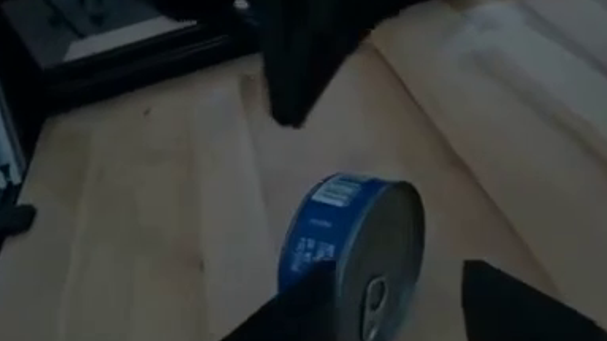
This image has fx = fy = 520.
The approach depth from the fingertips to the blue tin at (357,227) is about 3.5 in.
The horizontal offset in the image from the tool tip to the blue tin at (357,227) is 0.4 in to the left.
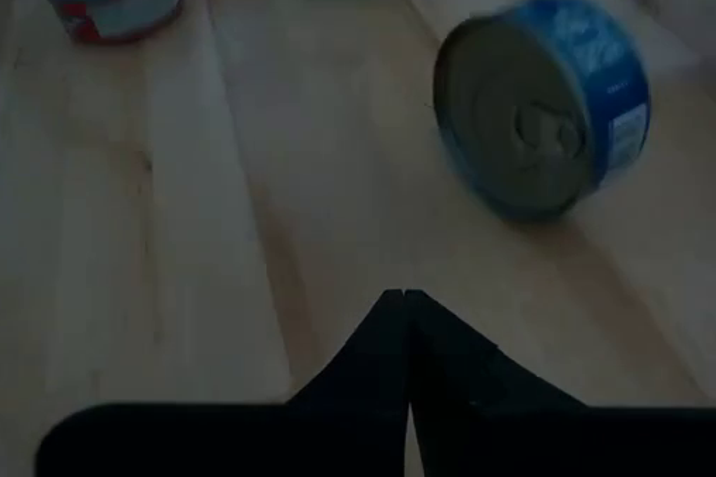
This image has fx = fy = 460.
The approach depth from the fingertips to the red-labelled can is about 8.6 in.
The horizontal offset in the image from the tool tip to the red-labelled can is 6.6 in to the left.
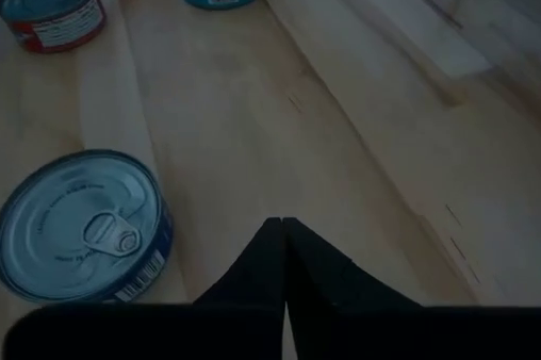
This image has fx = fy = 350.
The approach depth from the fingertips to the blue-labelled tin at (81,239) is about 1.9 in.
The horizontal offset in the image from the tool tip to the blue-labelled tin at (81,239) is 3.6 in to the left.
